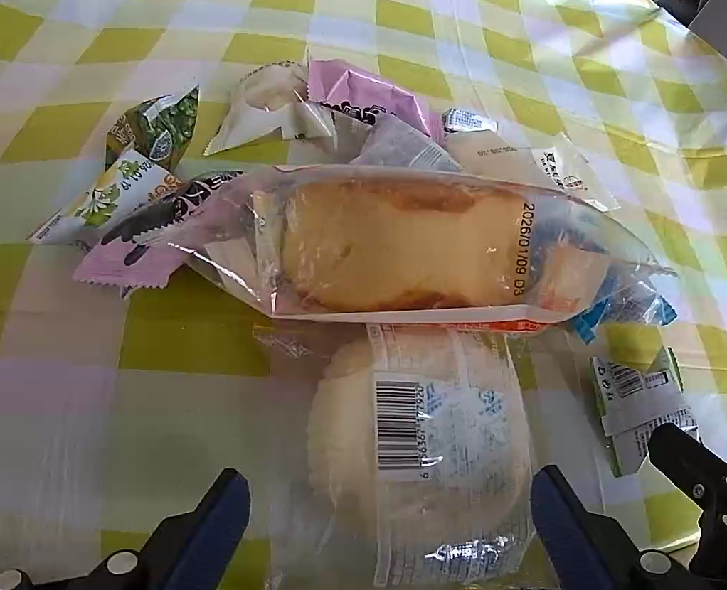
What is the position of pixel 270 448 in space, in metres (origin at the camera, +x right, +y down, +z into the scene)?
(-0.031, 0.050, 0.137)

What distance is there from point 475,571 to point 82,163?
0.803ft

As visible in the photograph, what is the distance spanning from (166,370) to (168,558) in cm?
8.4

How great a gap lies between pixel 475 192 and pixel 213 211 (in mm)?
74

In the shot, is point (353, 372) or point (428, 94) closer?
point (353, 372)

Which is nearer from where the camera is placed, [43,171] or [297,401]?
[297,401]

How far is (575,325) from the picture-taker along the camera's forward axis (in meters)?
0.164

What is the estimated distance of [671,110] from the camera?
1.276 ft

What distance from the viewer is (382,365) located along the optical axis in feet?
0.386

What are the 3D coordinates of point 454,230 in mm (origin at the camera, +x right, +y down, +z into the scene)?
(25, -18, 119)

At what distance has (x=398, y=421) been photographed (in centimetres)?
11.1

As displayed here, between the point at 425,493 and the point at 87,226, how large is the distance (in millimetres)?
139

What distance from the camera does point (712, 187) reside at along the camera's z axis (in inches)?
13.72

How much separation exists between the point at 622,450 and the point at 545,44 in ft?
1.423

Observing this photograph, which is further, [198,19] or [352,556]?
[198,19]

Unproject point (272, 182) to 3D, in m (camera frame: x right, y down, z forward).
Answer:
(-0.026, -0.033, 0.121)

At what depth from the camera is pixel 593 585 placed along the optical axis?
0.061 metres

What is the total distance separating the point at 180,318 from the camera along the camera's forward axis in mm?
154

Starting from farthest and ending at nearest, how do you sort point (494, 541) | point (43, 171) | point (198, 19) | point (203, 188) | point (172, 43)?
point (198, 19) → point (172, 43) → point (43, 171) → point (203, 188) → point (494, 541)

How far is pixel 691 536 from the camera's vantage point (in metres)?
0.157

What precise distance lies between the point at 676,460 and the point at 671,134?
0.420 meters

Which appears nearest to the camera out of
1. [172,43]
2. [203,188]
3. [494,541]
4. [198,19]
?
[494,541]

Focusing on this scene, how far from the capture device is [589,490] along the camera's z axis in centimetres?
15.7
